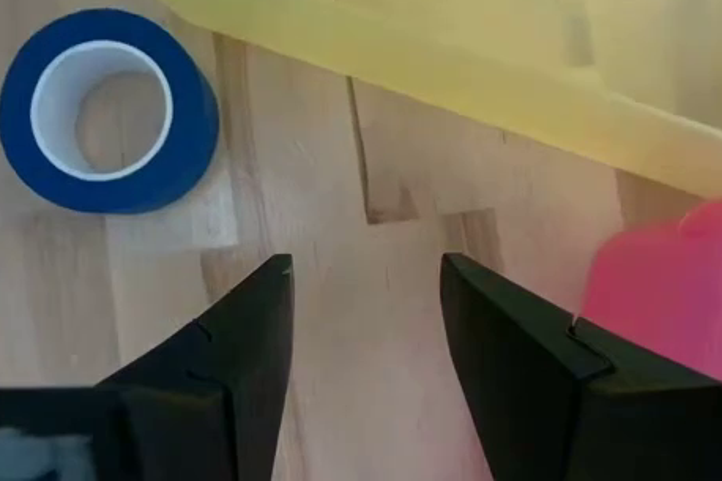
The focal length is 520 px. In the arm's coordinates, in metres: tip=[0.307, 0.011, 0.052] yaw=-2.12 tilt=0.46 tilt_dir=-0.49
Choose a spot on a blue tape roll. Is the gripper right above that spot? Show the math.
Blue tape roll: at (111, 109)
Where the gripper would land: (368, 268)
Gap right in the picture: about -0.088 m
Gap up in the picture: about 0.053 m
Picture right, in the arm's axes = (cos(yaw), sin(yaw)) = (cos(-2.12), sin(-2.12)) = (-0.522, -0.853)
Picture up, in the arm's axes = (-sin(yaw), cos(yaw)) = (0.853, -0.522)
Move = gap right * picture right + gap up * picture up = -0.088 * (-0.522, -0.853) + 0.053 * (0.853, -0.522) = (0.091, 0.047) m
New position = tip + move = (0.307, 0.011) + (0.091, 0.047) = (0.398, 0.058) m
Distance to move = sqrt(0.091^2 + 0.047^2) = 0.102 m
Lined up (within 0.02 m)? 0.102 >= 0.02, so no
